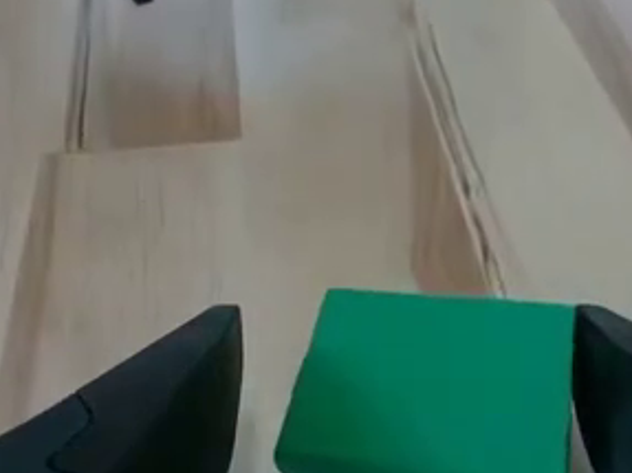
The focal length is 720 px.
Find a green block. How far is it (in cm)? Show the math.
Location: (434, 414)
Endpoints: (287, 411), (571, 428)
Span in pixels = sqrt((571 - 287)^2 + (428 - 411)^2) = 285 px
Physical span ≈ 3.7 cm
Depth = focal length * physical span / span in pixels = 720 * 3.7 / 285 = 9.3 cm
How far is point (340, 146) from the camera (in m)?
0.157
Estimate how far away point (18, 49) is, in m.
0.180
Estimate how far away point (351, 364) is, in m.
0.101
